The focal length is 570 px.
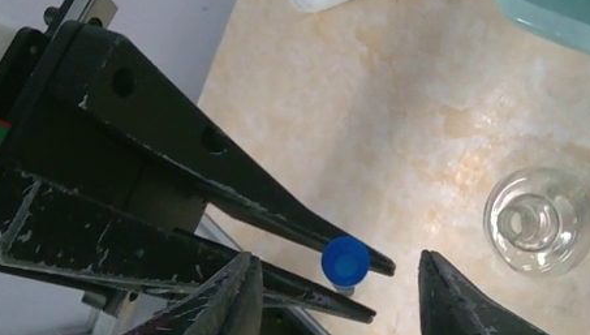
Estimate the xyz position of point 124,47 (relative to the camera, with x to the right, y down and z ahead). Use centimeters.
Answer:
(-4.3, -3.0, 14.8)

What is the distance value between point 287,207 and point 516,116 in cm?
31.7

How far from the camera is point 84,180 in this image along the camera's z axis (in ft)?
0.539

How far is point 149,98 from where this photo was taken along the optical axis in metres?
0.157

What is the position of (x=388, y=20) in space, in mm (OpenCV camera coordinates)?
(88, -137, 523)

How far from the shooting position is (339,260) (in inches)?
7.10

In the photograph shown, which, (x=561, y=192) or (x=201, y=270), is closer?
(x=201, y=270)

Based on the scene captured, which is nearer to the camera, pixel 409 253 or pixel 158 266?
pixel 158 266

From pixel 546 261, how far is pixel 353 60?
27.1 cm

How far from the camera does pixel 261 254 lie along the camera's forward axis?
62.4cm

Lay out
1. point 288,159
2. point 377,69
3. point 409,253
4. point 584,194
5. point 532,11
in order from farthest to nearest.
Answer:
point 288,159 → point 377,69 → point 409,253 → point 584,194 → point 532,11

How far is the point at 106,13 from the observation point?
0.542ft

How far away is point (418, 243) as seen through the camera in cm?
49.2

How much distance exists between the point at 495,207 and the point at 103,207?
1.130 feet

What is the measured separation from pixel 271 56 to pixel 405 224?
247 millimetres

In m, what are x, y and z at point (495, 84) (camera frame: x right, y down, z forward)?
(0.165, -0.068, 0.449)

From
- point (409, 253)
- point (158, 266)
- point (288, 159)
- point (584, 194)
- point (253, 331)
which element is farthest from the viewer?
point (288, 159)

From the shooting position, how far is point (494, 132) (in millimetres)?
447

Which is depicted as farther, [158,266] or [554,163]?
[554,163]

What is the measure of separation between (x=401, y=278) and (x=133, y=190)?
364 millimetres

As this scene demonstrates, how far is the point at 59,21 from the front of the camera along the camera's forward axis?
0.523 feet

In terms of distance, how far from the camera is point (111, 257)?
15.4 centimetres

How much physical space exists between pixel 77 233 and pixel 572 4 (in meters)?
0.341
